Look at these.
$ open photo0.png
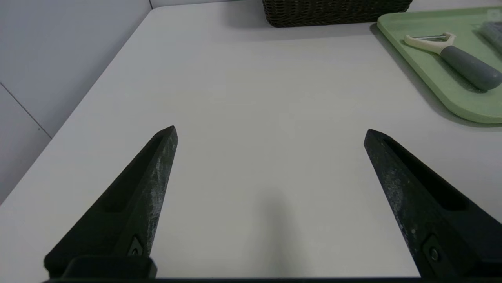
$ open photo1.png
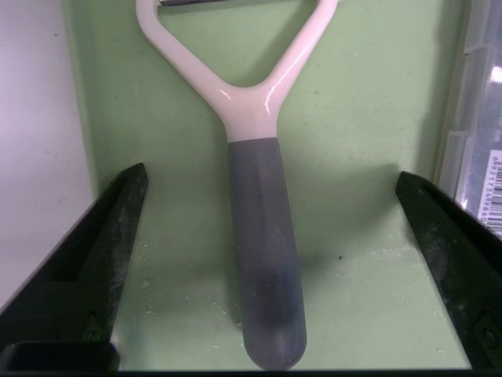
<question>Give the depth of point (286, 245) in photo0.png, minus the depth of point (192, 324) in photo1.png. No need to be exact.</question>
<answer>4 centimetres</answer>
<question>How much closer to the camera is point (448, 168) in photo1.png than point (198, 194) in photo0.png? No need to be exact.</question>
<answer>9 centimetres</answer>
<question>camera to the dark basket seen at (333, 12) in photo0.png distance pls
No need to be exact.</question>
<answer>42 centimetres</answer>
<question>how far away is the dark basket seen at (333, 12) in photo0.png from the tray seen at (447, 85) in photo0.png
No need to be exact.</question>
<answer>21 centimetres</answer>
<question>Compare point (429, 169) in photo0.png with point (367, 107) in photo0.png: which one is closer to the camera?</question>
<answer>point (429, 169) in photo0.png</answer>
